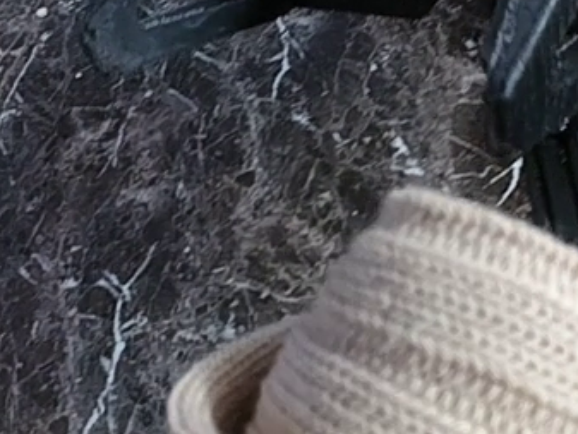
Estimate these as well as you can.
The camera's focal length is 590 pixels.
- sensor-to-spot at pixel x=244, y=45 distance (centimetres): 57.3
- distance camera to the spot at pixel x=568, y=76 (centimetres): 9.3
- the spot at pixel x=30, y=2 range from camera (centimetres): 63.1
- the spot at pixel x=199, y=278 depth (centimetres): 44.9
- the spot at pixel x=120, y=271 range from camera (centimetres): 45.5
- distance from the spot at pixel x=120, y=271 to the spot at pixel x=90, y=191 (centimetres): 8.5
